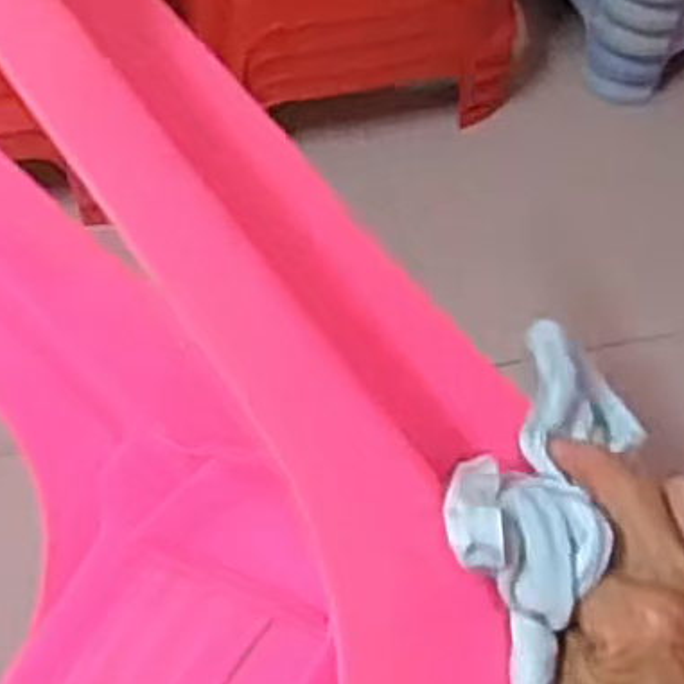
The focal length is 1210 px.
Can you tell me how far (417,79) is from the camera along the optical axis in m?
1.122

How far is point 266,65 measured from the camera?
40.87 inches

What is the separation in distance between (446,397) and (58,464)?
11.53 inches

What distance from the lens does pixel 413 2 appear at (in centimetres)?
105.7

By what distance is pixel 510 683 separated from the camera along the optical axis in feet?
1.340

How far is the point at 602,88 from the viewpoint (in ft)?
4.025

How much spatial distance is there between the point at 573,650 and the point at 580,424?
105 millimetres

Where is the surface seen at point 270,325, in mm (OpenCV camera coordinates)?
(-22, -5, 369)

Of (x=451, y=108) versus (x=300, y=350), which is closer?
(x=300, y=350)

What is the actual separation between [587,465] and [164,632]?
0.213m

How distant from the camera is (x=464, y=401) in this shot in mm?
462

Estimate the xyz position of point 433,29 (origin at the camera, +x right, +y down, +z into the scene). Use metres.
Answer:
(0.082, -0.281, 1.083)

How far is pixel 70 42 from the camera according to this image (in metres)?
0.332

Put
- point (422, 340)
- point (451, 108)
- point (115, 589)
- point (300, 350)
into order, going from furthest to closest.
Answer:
point (451, 108)
point (115, 589)
point (422, 340)
point (300, 350)

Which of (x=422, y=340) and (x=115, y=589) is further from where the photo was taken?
(x=115, y=589)

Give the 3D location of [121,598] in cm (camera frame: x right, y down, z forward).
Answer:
(-11.2, 13.0, 61.3)

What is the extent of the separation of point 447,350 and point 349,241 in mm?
60

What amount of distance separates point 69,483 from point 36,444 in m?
0.029

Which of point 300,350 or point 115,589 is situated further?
point 115,589

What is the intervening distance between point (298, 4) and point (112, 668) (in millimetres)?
636

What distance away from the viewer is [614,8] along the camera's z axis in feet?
3.773

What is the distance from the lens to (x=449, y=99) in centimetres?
115.0

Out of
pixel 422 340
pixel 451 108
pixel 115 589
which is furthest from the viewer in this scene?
pixel 451 108
